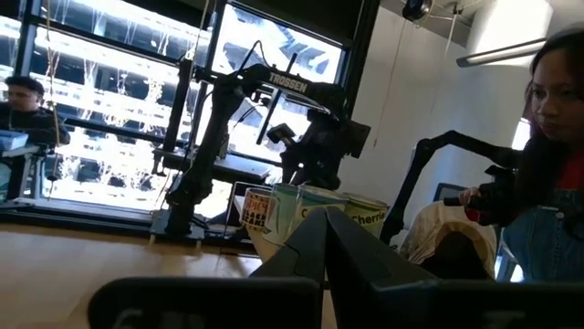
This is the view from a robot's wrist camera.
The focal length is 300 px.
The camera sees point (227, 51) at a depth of 253.0 centimetres.
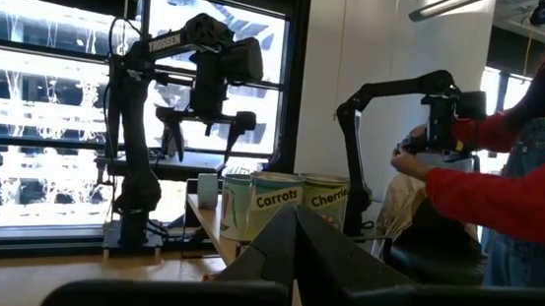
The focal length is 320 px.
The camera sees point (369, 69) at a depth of 273.2 centimetres.
